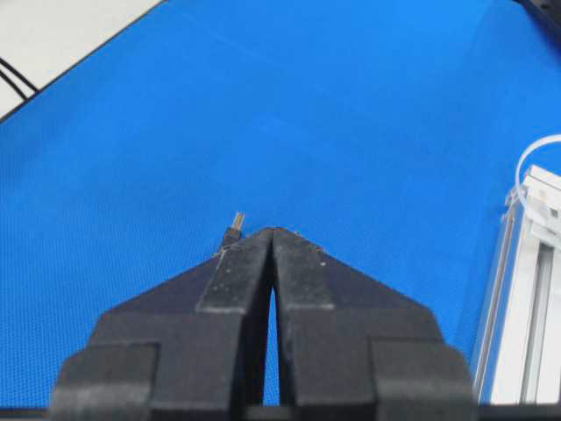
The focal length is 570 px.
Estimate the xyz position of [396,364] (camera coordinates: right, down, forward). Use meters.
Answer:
(0.015, 0.019, 0.074)

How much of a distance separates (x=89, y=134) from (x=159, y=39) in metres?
0.102

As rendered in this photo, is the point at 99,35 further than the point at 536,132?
No

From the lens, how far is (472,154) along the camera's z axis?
14.71 inches

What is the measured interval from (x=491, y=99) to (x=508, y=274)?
0.604ft

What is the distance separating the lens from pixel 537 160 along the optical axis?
385mm

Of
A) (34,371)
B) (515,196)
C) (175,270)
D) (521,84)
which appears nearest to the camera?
(34,371)

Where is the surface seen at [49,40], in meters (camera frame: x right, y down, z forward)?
(-0.140, -0.110, 0.352)

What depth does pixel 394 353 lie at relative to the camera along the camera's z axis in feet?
0.247

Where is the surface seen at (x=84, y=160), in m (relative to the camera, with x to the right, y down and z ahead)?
(-0.100, -0.030, 0.295)

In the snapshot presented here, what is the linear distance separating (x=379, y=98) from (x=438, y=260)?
5.31 inches

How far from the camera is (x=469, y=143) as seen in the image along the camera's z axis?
38.1 cm

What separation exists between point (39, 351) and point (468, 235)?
0.755ft

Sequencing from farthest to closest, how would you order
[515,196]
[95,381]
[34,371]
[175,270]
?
1. [515,196]
2. [175,270]
3. [34,371]
4. [95,381]

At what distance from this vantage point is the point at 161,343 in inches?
3.05

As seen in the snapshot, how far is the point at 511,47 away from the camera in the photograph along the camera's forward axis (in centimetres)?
48.0

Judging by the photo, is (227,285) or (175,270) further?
(175,270)

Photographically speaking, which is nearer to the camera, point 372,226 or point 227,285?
point 227,285

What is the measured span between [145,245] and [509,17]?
41.3cm

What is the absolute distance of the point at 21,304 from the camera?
238 mm

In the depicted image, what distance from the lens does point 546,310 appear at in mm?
265

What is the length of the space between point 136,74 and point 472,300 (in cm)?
23.3

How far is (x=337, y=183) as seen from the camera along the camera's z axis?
1.075 ft
